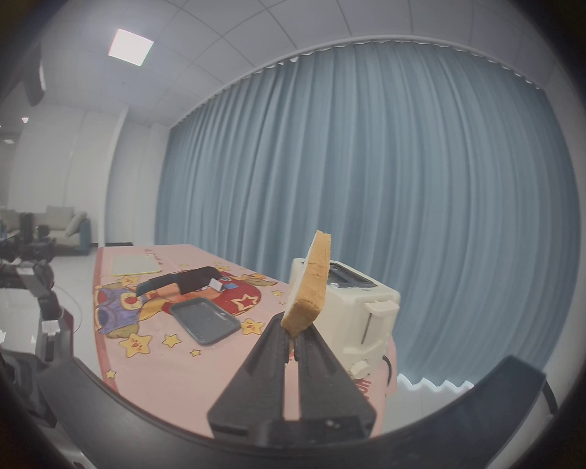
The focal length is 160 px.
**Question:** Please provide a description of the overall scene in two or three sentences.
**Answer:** A black gripper holds a slice of bread near a toaster on a table covered with a colourful cartoon-patterned cloth. A dark tray and several other items also lie on the table. Long curtains hang behind it, and a sofa is visible in the background on the left.

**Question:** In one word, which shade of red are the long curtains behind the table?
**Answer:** Blue

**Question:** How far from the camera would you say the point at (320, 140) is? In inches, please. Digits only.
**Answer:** 41.3

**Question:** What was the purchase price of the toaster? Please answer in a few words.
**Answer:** The photo cannot show that.

